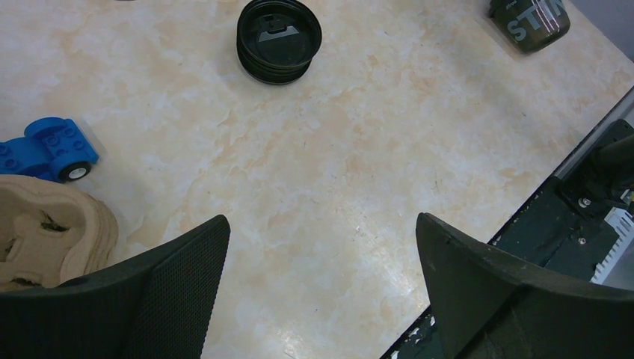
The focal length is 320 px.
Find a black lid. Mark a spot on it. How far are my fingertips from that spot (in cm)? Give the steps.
Where the fingertips would meet: pixel (322, 221), depth ~ 14.9 cm
Black lid: pixel (278, 24), depth ~ 36.9 cm
Forward = object depth - fingertip depth = 36.9 - 14.9 = 22.0 cm
Right of the fingertips ~ -5.0 cm
Down from the fingertips ~ -19.8 cm
Total distance = sqrt(forward**2 + right**2 + down**2) = sqrt(22.0**2 + (-5.0)**2 + (-19.8)**2) = 30.0 cm
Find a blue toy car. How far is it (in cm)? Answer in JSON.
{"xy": [51, 155], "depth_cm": 30.3}
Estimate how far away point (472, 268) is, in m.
0.092
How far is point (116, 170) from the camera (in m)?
0.332
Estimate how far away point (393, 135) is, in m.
0.415
